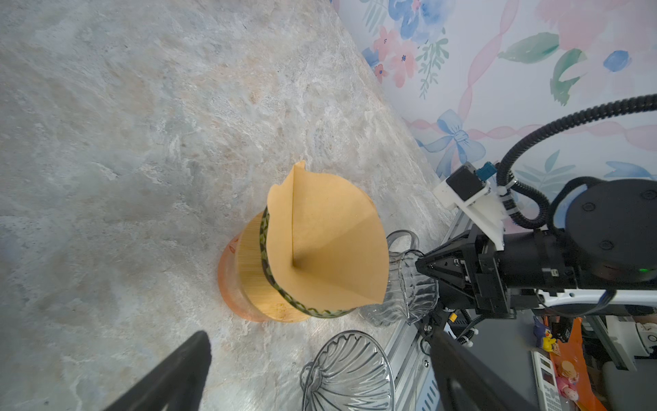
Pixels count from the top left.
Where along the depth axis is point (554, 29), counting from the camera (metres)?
Point (554, 29) sits about 0.424 m away.

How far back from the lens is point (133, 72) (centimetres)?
Estimated at 28.8 cm.

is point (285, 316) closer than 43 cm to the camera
yes

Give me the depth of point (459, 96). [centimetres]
Somewhere near 56.1 cm.

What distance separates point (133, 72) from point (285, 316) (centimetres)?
Around 33.3 cm, point to point.

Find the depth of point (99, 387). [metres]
0.194 m, roughly.

